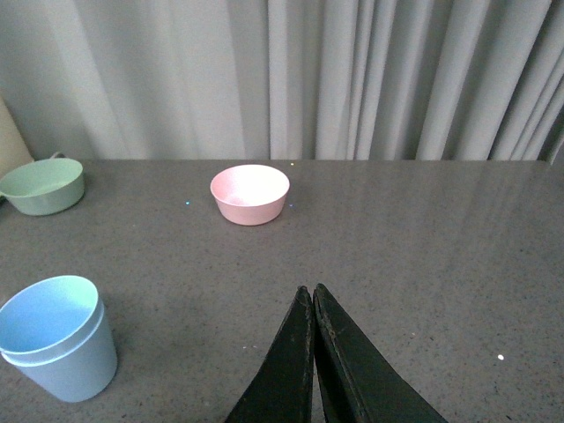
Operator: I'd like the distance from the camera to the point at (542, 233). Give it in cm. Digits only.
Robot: 51.3
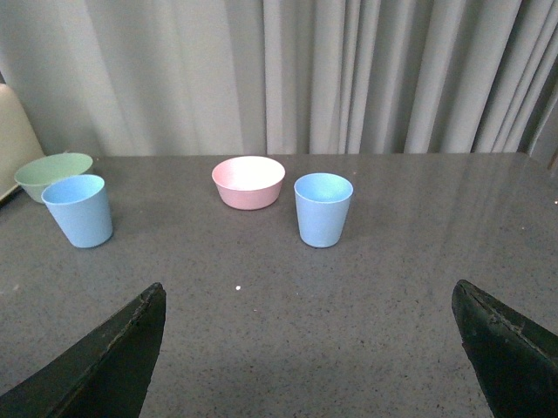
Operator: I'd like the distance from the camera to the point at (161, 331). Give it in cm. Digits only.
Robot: 9.5
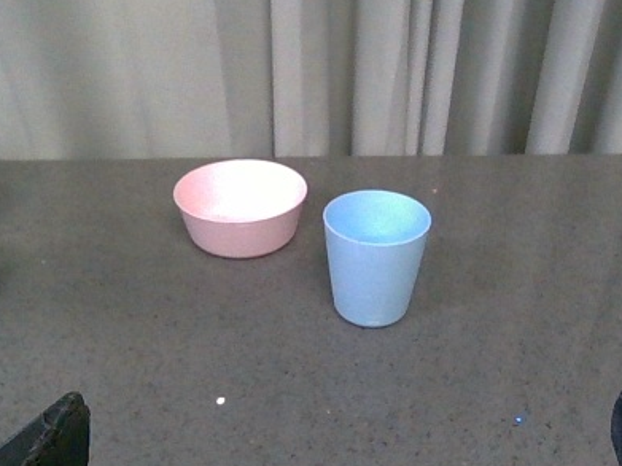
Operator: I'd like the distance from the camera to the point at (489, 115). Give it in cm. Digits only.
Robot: 73.6
